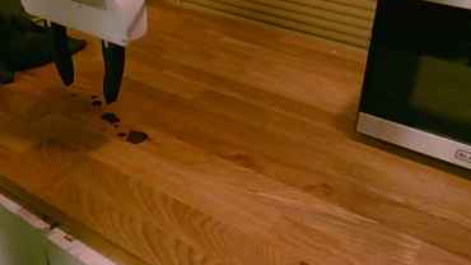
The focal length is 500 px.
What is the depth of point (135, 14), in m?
0.573
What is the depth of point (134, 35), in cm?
57.9
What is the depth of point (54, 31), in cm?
66.8
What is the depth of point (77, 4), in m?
0.605
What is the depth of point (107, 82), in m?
0.641
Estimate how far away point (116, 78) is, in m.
0.646
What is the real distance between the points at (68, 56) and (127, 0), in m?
0.173
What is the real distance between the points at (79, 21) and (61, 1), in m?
0.035
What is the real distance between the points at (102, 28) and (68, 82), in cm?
14.4
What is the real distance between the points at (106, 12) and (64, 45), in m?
0.130
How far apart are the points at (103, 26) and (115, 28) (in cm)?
1.9
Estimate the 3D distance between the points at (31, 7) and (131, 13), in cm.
17.9
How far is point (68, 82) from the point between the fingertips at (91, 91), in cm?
4.0
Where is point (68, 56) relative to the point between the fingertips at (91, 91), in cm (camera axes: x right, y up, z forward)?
-3.2, 4.7, 0.1
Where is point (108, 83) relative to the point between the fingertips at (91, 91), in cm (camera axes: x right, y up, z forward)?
3.4, 0.8, -5.0
